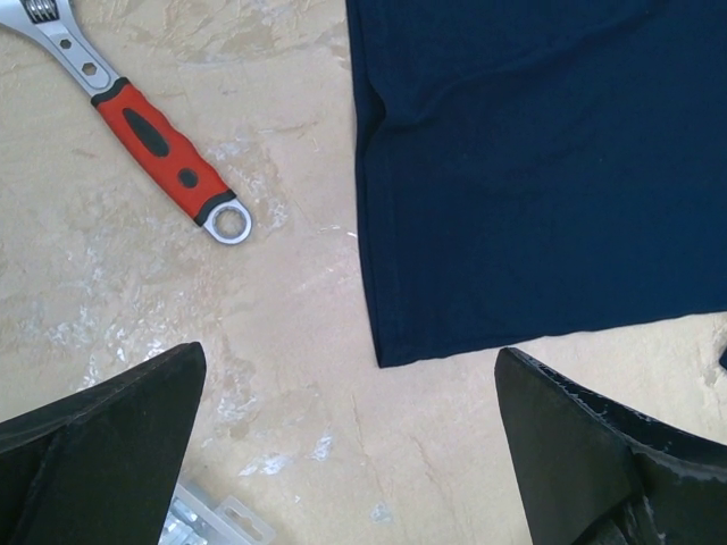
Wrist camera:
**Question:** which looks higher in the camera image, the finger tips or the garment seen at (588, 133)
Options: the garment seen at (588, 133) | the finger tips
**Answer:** the garment seen at (588, 133)

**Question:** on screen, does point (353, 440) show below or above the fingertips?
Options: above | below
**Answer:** below

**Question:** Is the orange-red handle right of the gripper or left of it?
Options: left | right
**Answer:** left

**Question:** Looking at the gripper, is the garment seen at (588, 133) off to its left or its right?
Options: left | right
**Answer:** right

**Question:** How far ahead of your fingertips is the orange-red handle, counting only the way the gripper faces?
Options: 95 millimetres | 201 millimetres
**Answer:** 201 millimetres

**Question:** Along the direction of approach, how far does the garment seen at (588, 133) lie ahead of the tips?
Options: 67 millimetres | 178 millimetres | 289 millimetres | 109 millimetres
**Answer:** 289 millimetres

